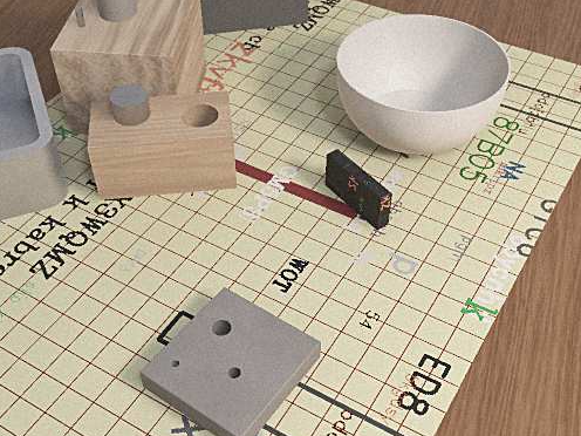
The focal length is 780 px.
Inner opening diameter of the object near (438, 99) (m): 0.12 m
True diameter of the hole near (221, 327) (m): 0.01 m
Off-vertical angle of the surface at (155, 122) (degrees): 89 deg
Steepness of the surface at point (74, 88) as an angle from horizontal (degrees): 90 deg
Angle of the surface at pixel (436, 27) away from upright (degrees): 2 deg
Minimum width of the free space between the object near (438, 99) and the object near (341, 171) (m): 0.03 m
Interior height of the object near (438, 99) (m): 0.05 m
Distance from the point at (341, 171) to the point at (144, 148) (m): 0.13 m
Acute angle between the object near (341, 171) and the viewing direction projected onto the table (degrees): 37 deg
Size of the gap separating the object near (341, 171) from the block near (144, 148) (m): 0.06 m
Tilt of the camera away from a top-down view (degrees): 45 deg
